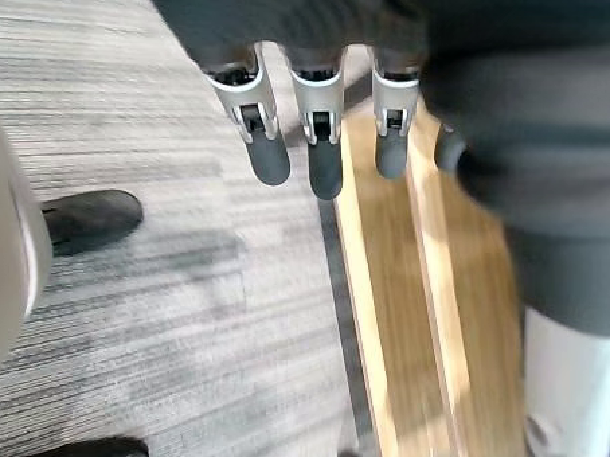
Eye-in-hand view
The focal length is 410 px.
- the surface at (352,28) camera depth: 7 cm.
- camera depth of the surface at (414,178): 40 cm.
- closer: the surface at (540,50) or the surface at (149,203): The surface at (540,50).
- real distance the surface at (35,381) to the surface at (540,50): 59 cm.
